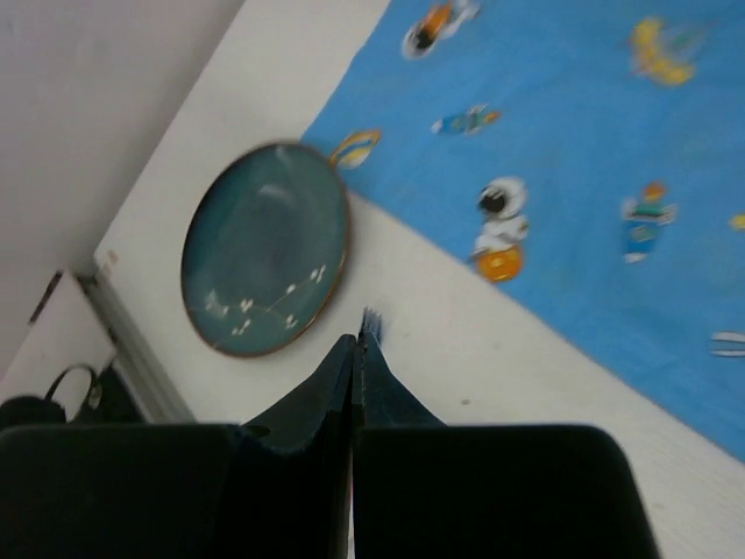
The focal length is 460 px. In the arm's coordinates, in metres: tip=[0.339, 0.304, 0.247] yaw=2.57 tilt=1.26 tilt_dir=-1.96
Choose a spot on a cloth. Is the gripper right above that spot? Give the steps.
Cloth: pixel (611, 98)
Spot straight below the gripper: (514, 395)
Error right in the image ≈ 0.097 m
Error up in the image ≈ 0.199 m
Image right, in the arm's axes = (cos(yaw), sin(yaw)) = (cos(2.57), sin(2.57)) = (-0.841, 0.541)
Image up, in the arm's axes = (-sin(yaw), cos(yaw)) = (-0.541, -0.841)
Move = error right · image right + error up · image up = 0.097 · (-0.841, 0.541) + 0.199 · (-0.541, -0.841) = (-0.189, -0.115) m
Target = tip + move = (0.339, 0.304) + (-0.189, -0.115) = (0.150, 0.189) m
Distance to move = √((-0.189)² + (-0.115)²) = 0.221 m
Lined up (within 0.02 m)? 0.221 ≥ 0.02, so no
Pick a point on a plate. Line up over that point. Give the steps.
Plate: pixel (268, 238)
Spot straight below the gripper: (514, 395)
Error right in the image ≈ -0.221 m
Error up in the image ≈ 0.164 m
Image right, in the arm's axes = (cos(yaw), sin(yaw)) = (cos(2.57), sin(2.57)) = (-0.841, 0.541)
Image up, in the arm's axes = (-sin(yaw), cos(yaw)) = (-0.541, -0.841)
Move = error right · image right + error up · image up = -0.221 · (-0.841, 0.541) + 0.164 · (-0.541, -0.841) = (0.097, -0.257) m
Target = tip + move = (0.339, 0.304) + (0.097, -0.257) = (0.436, 0.047) m
Distance to move = √(0.097² + (-0.257)²) = 0.275 m
Lined up to begin with (within 0.02 m)? 0.275 ≥ 0.02, so no
